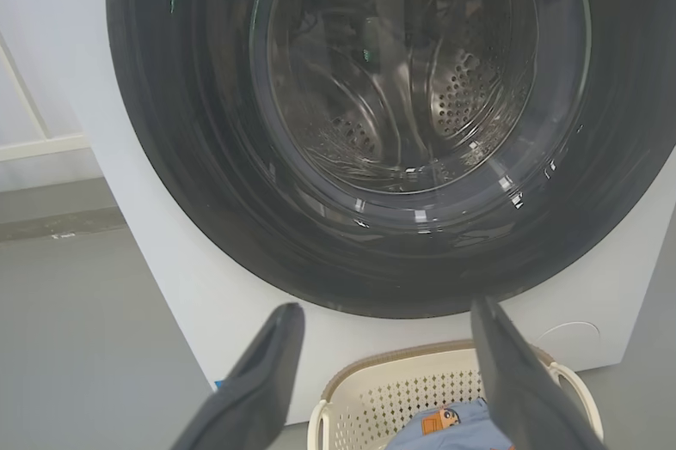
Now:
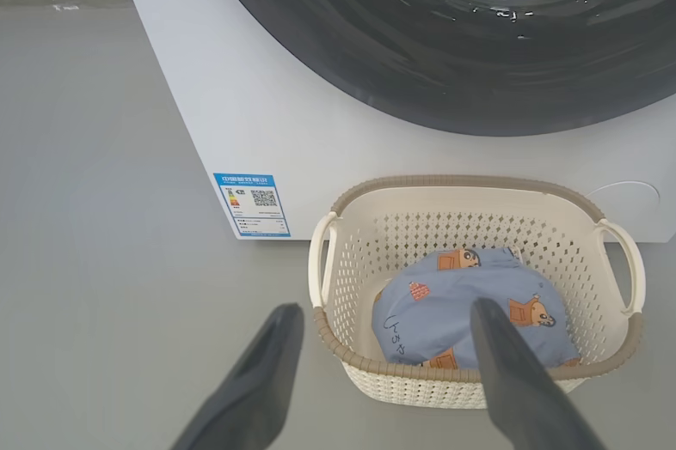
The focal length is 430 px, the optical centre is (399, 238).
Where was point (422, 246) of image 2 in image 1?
[407, 410]
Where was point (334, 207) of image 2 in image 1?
[324, 395]
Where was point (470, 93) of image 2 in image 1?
[418, 286]
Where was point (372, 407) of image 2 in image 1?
out of view
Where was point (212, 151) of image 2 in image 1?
[213, 362]
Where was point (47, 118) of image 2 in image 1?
[48, 342]
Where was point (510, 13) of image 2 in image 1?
[431, 233]
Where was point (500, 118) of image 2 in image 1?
[445, 300]
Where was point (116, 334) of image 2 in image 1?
out of view
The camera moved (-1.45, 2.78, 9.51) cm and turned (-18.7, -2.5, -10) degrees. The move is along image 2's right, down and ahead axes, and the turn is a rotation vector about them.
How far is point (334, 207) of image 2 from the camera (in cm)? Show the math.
Same point in image 1: (324, 395)
Lens distortion: small
Corrected for the turn = (324, 395) rotated by (18.7, 2.5, 10) degrees = (334, 236)
Parallax in y = 236 - 207 = 29 px
Pixels from centre = 236 - 238 = -2 px
Depth = (focal length · move down - pixels from centre · move ahead) / parallax = (430 · 2.78 - (-2) · 9.51) / 29 = (1195.4 - (-19.02)) / 29 = 1214.42 / 29 = 41.9 cm
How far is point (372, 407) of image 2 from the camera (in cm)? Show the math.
Same point in image 1: out of view, so can't triangulate
Depth by eye ≈ 43.7 cm
